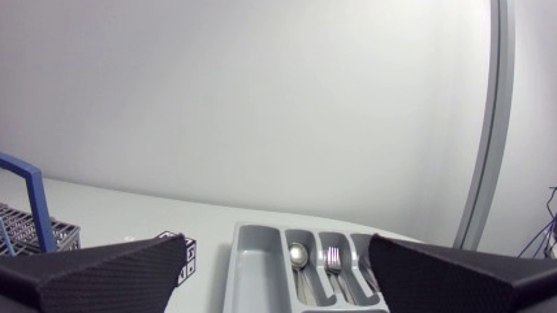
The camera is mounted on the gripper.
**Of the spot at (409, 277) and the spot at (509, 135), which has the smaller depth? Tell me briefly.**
I'd say the spot at (409, 277).

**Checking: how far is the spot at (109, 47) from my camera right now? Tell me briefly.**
I'd say 70.9 cm.

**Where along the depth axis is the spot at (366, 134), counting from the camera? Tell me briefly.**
80.5 cm, roughly.

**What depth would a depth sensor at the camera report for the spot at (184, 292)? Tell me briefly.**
39.4 cm or so.

